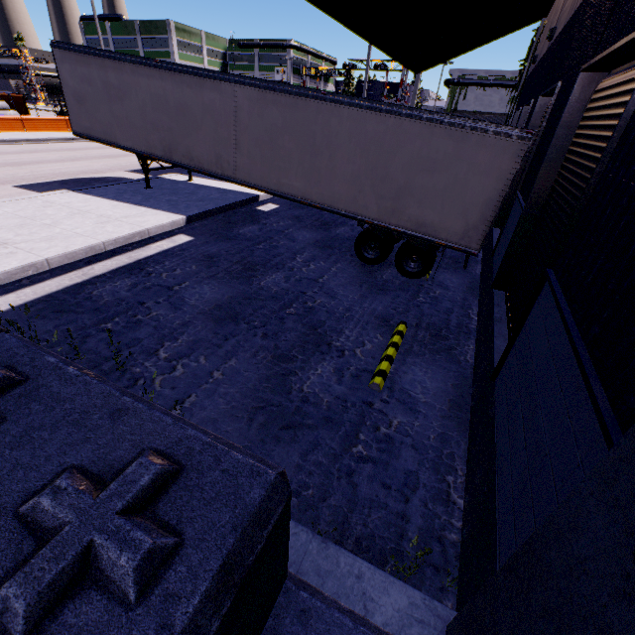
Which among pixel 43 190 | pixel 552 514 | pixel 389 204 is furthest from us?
pixel 43 190

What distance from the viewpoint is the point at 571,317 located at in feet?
7.79

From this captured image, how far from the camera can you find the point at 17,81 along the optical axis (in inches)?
3004

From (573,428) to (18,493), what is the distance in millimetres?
2708

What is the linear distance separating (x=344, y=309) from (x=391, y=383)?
93.6 inches

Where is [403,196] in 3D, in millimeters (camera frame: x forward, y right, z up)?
(8289, 2241, 3147)

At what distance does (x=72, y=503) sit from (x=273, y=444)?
11.4 ft

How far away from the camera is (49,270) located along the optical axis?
7.15 meters

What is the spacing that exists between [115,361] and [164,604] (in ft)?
15.5

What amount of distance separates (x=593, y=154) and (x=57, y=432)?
5.46 metres

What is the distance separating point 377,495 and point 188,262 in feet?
23.1

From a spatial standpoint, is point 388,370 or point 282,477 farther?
point 388,370

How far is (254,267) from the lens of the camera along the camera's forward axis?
8.58 m

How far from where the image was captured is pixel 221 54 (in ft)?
229

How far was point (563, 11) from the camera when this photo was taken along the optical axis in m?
9.52

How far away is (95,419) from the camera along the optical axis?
4.61 feet

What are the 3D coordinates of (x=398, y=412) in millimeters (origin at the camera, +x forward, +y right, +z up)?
(5109, 1301, -1525)

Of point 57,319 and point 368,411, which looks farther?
point 57,319

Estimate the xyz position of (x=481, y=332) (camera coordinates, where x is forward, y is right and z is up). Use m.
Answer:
(6.09, 3.15, -0.29)

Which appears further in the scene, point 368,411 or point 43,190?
point 43,190

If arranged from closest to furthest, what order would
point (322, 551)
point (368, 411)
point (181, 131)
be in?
point (322, 551), point (368, 411), point (181, 131)

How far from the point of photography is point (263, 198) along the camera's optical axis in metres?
13.0

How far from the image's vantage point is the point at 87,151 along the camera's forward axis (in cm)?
2064
